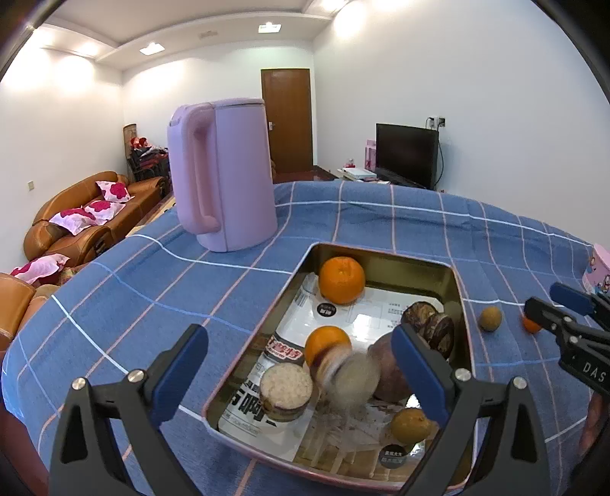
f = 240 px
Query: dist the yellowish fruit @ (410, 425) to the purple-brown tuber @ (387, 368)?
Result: I'd say 42 mm.
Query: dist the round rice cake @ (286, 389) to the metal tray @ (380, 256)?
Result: I'd say 155 mm.
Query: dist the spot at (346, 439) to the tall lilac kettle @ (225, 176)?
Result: I'd say 301 mm.
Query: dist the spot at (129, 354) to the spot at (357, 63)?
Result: I'd say 3119 mm.
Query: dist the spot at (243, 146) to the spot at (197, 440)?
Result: I'd say 312 mm.
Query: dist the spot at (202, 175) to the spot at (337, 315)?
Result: I'd say 231 mm.
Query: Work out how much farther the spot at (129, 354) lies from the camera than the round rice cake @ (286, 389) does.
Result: By about 45 mm.
